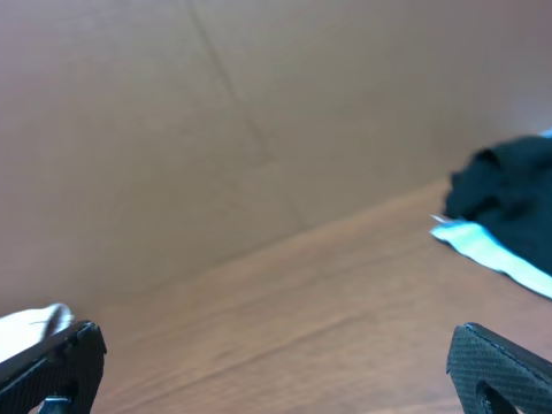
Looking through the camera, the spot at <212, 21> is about 53.2 centimeters away.
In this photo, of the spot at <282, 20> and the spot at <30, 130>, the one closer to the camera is the spot at <282, 20>.
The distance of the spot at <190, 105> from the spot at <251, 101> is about 9.7 centimeters.
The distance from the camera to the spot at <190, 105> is 58.3 centimeters.
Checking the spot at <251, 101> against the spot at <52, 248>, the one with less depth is the spot at <251, 101>.
